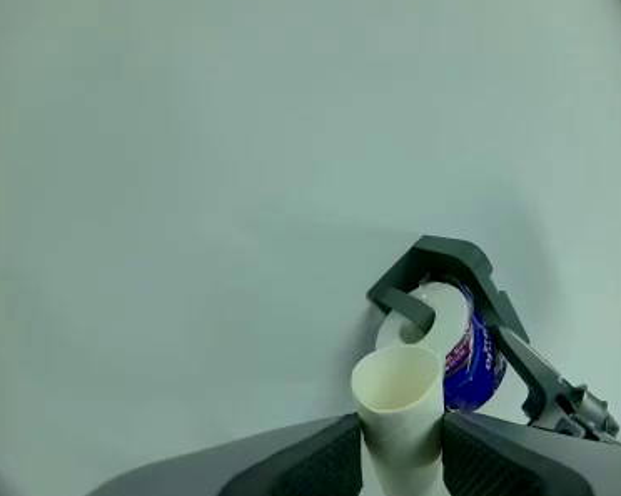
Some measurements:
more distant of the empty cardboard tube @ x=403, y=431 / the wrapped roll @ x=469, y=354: the wrapped roll
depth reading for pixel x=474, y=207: 10.8 inches
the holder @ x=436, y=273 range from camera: 9.8 inches
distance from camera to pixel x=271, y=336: 10.3 inches
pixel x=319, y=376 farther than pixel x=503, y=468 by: 9.1 inches
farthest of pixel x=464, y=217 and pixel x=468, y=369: pixel x=464, y=217
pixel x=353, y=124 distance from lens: 9.9 inches
